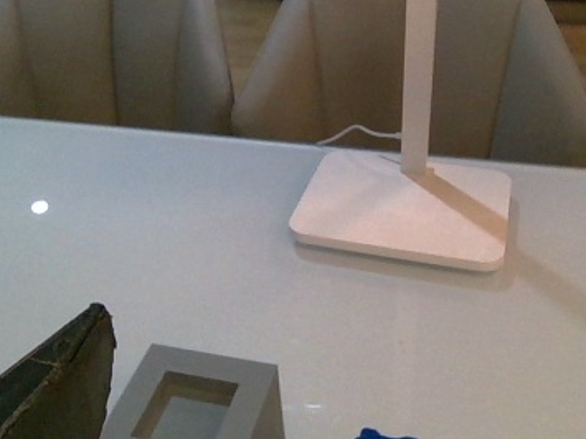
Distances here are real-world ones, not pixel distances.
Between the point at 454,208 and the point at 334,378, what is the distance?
9.40 inches

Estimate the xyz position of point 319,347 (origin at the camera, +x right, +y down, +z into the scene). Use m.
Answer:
(0.023, 0.108, 0.562)

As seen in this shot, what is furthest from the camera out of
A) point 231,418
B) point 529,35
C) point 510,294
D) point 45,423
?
point 529,35

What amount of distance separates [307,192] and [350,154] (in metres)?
0.091

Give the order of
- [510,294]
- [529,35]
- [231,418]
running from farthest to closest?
1. [529,35]
2. [510,294]
3. [231,418]

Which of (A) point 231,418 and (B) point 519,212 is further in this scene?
(B) point 519,212

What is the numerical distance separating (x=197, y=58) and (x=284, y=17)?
5.67 inches

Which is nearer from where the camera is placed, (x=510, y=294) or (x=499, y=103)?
(x=510, y=294)

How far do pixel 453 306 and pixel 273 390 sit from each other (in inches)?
9.26

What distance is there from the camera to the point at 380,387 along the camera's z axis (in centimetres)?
52.1

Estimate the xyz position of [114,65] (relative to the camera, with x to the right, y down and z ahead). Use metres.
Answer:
(-0.279, -0.243, 1.035)

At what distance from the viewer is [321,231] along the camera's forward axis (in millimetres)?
654

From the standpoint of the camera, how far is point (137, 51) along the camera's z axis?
1007mm

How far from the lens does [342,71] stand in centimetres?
91.5

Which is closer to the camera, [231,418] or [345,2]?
[231,418]

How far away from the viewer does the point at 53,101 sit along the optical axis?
1054 millimetres

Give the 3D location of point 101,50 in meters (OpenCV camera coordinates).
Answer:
(-0.298, -0.265, 1.029)

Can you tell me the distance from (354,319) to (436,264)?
0.358 feet

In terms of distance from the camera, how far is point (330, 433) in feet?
1.586

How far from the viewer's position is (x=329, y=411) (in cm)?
50.1

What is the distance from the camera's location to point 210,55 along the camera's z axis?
3.068 ft

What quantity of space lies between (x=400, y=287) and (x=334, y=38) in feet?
1.386

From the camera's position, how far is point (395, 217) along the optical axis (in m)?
0.664
